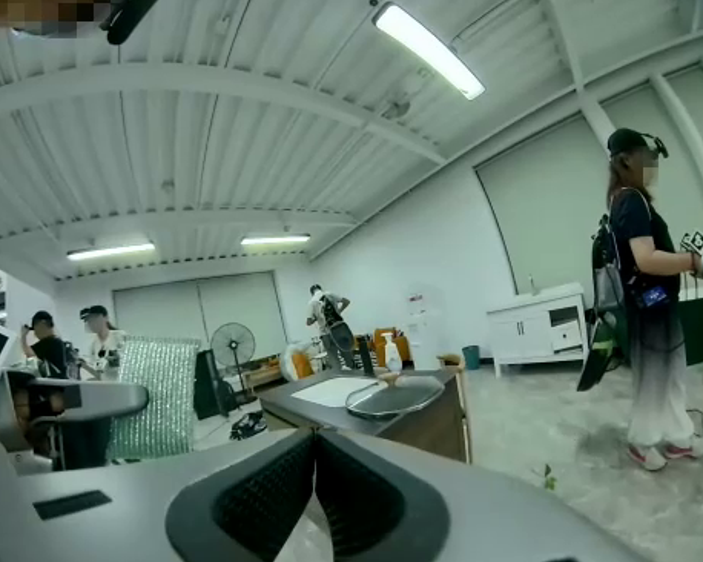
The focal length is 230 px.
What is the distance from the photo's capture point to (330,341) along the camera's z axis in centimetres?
337.6

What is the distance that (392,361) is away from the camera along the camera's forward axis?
91.1cm

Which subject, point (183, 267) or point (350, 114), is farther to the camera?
point (183, 267)

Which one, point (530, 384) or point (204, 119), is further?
point (530, 384)

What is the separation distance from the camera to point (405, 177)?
3399mm

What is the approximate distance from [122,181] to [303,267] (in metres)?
4.10

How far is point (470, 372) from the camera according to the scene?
2.67 meters

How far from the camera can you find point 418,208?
3.57 metres

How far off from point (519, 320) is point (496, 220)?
4.411 ft

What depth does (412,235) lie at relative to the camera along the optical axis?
3.68 meters

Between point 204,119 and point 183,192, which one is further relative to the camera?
point 183,192

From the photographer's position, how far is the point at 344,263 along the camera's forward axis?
4868 millimetres

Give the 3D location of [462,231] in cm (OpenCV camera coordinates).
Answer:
(152.7, -70.3, 309.3)

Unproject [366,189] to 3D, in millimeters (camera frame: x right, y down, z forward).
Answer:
(244, -1428, 3573)

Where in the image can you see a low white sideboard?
(542, 323)

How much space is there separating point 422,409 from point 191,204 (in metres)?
3.22

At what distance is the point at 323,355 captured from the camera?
432.7 cm

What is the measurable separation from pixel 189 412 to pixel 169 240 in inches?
156.55
